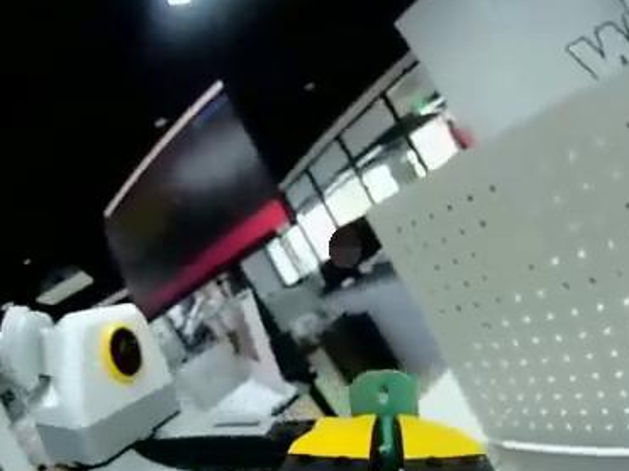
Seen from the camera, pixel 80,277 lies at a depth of 4.72 m.
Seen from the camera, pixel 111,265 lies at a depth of 4.93 m.
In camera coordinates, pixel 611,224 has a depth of 0.20 m.
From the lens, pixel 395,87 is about 3.81 m away.
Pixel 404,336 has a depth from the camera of 2.38 m.
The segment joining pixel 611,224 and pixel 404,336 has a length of 2.33 m.
